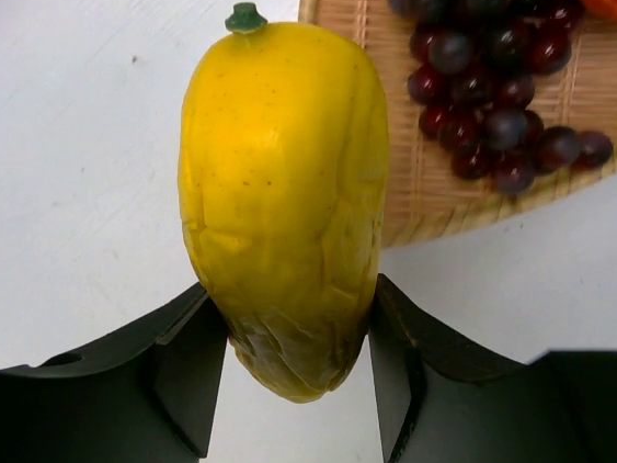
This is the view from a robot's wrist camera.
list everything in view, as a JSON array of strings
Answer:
["yellow elongated fruit with a green stem tip", "black gripper fingers", "woven tray", "bunch of dark red grapes", "orange object at the edge", "white surface"]
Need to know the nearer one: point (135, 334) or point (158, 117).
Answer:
point (135, 334)
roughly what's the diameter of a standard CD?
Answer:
12 cm
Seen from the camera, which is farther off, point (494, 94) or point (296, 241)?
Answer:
point (494, 94)
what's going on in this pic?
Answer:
A black two-fingered gripper is holding a wrinkled yellow fruit with a green stem tip over a white surface, next to a woven tray with dark red grapes on it.
